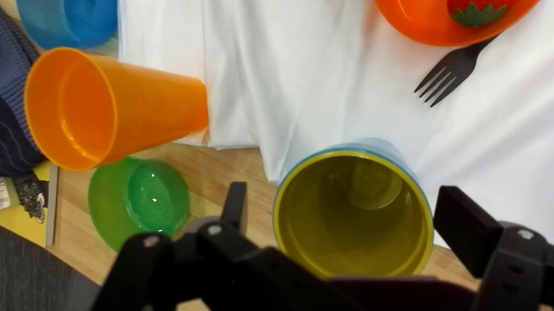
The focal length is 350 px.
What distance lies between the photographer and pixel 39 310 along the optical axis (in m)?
2.112

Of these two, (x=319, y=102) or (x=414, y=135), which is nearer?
(x=414, y=135)

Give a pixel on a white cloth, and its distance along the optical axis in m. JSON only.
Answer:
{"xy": [303, 85], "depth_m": 0.337}

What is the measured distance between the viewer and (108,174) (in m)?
0.402

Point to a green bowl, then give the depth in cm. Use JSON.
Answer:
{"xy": [138, 202], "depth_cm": 43.0}

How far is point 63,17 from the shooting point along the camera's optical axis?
1.378 ft

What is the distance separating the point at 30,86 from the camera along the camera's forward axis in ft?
0.858

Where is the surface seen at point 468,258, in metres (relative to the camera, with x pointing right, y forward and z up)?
(0.074, 0.133, -0.040)

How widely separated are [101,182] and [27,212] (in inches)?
7.27

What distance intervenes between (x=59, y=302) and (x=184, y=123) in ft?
7.457

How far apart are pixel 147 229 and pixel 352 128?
0.915 feet

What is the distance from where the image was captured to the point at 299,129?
13.40 inches

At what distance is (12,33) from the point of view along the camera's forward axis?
1.421 ft

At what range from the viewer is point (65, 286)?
6.532 feet

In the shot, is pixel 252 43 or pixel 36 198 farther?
pixel 36 198

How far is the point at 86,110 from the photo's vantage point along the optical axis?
293 millimetres

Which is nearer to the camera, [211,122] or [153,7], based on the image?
[211,122]

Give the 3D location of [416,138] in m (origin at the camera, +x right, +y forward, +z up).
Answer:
(0.125, 0.310, 0.015)

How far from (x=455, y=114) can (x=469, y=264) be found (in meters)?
0.197
